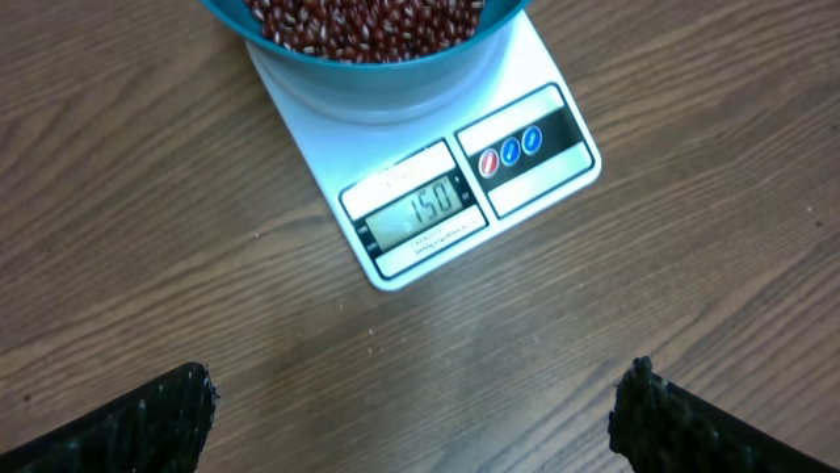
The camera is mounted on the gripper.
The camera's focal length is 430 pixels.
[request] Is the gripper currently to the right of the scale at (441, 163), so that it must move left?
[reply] nope
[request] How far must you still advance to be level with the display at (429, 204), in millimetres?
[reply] approximately 150 mm
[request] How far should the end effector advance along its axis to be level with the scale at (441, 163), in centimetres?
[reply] approximately 16.1 cm
